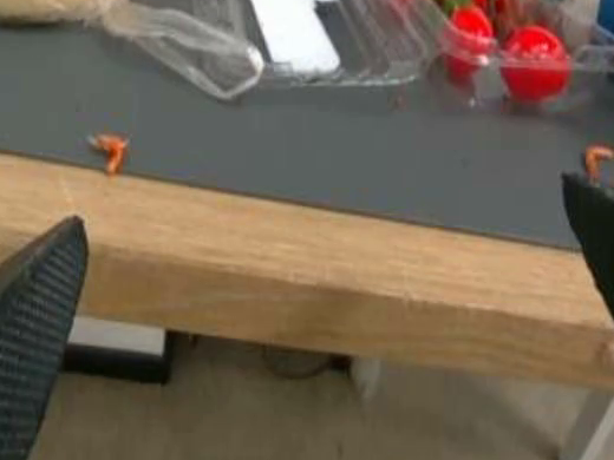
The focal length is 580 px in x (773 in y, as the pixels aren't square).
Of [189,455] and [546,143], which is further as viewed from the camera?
[189,455]

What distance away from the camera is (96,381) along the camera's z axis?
1.124 m

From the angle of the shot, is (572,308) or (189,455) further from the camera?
(189,455)

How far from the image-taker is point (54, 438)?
1.031 metres

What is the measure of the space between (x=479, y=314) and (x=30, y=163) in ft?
0.498

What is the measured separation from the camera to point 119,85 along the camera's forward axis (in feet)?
0.753

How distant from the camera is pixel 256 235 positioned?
18.7 cm

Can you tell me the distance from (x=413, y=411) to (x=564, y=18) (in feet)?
3.333

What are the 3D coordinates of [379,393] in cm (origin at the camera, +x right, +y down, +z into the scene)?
(15.3, 26.1, 127.5)

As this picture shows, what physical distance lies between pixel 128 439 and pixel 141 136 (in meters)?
0.950

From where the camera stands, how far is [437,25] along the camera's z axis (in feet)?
0.892

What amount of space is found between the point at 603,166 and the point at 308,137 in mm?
141

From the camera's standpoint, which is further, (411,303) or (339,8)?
(339,8)

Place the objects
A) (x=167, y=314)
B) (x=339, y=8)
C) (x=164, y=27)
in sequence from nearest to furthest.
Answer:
(x=167, y=314) < (x=164, y=27) < (x=339, y=8)

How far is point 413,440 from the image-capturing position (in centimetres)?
121.3

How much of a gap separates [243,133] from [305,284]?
67 mm

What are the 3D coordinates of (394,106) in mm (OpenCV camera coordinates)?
(40, -43, 268)

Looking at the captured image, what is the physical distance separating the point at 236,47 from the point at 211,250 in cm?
8.4

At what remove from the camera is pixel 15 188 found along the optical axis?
0.178 meters

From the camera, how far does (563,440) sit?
1.301 metres

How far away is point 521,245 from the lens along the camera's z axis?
0.698ft

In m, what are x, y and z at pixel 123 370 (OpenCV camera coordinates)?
(-0.359, 0.205, 1.120)

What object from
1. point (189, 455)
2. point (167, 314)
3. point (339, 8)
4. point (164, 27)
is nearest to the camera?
point (167, 314)
